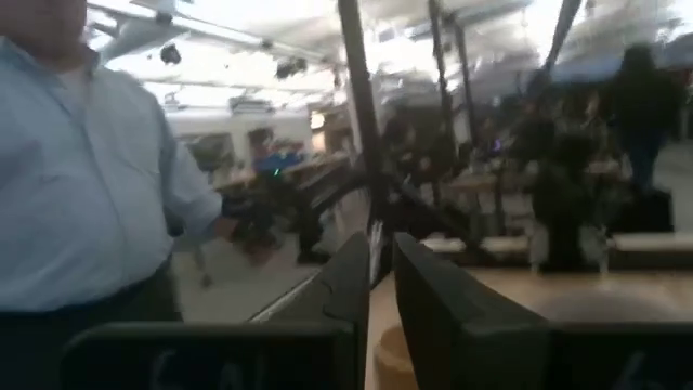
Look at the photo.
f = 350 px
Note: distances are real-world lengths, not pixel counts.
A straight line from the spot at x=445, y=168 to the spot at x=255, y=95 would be 3317 mm long.
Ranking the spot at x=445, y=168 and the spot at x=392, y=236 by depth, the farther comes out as the spot at x=445, y=168.
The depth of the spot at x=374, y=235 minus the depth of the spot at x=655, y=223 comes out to -1382 mm.
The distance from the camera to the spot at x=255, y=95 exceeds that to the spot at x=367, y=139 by 3984 mm.
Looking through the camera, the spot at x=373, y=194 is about 841 mm away.
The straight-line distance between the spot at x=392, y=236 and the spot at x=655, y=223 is 2336 mm.
